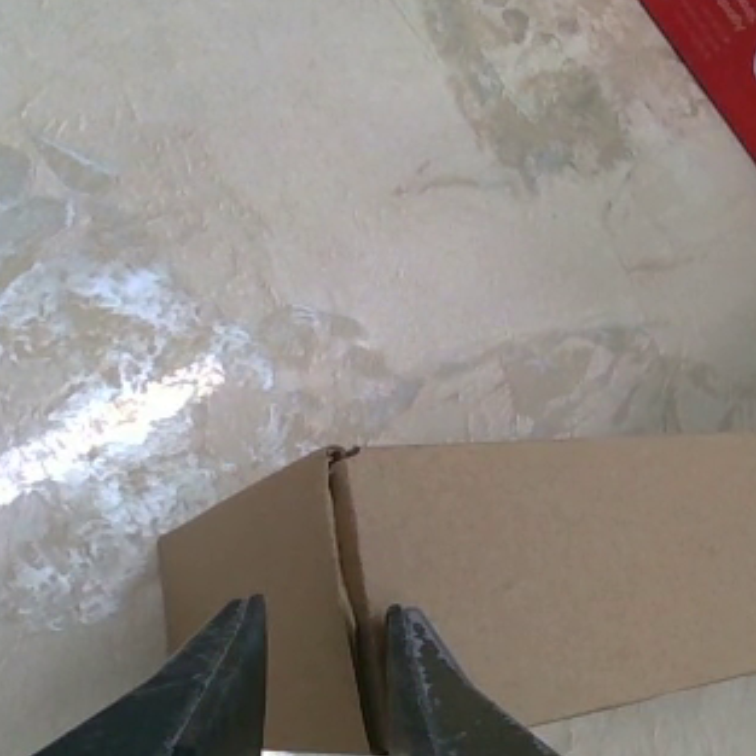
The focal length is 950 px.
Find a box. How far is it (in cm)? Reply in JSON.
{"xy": [592, 576], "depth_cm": 17.4}
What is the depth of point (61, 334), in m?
0.231
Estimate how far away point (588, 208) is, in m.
0.335
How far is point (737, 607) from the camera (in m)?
0.190
